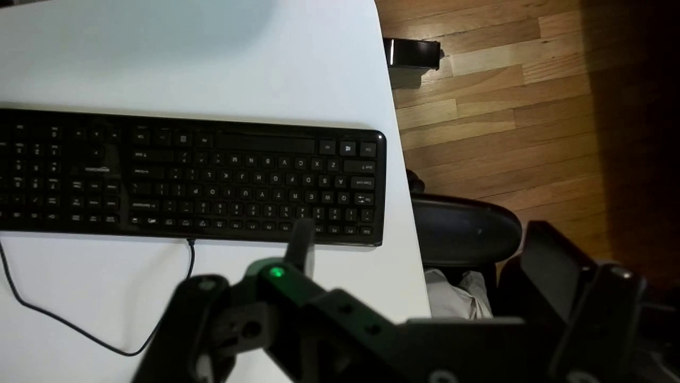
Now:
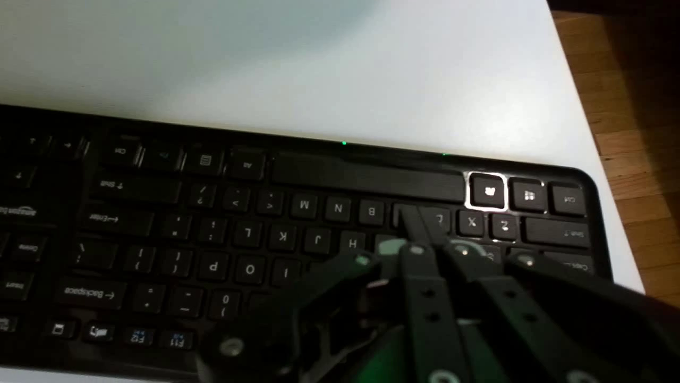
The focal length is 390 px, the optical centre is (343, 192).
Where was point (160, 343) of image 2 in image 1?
[178, 224]
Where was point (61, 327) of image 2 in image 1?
[136, 219]
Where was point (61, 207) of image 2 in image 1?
[120, 167]
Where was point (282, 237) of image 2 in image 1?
[226, 176]
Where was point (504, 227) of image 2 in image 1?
[333, 166]
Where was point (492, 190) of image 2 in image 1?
[328, 146]
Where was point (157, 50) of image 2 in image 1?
[145, 70]
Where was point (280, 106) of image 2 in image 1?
[219, 101]
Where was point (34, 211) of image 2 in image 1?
[108, 169]
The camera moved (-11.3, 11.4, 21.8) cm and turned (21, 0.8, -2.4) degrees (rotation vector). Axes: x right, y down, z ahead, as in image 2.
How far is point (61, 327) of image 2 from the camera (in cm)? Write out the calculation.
Same point in image 1: (136, 219)
Lens distortion: small
With the camera's turn undone = (136, 219) rotated by (-21, -0.8, 2.4) degrees = (104, 364)
Disparity in x = 104 − 61 = 43 px
Pixels from centre = 104 − 343 = -239 px
Depth = (focal length × move right − pixels from centre × move ahead) / disparity = (390 × (-11.3) − (-239) × 21.8) / 43 = (-4407 − (-5210.2)) / 43 = 803.2 / 43 = 18.7 cm
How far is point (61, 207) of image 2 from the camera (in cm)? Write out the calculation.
Same point in image 1: (120, 167)
Lens distortion: small
With the camera's turn undone = (120, 167) rotated by (-21, -0.8, 2.4) degrees = (102, 304)
Disparity in y = 304 − 207 = 97 px
Pixels from centre = 304 − 192 = 112 px
Depth = (focal length × move down − pixels from centre × move ahead) / disparity = (390 × 11.4 − 112 × 21.8) / 97 = (4446 − 2441.6) / 97 = 2004.4 / 97 = 20.7 cm
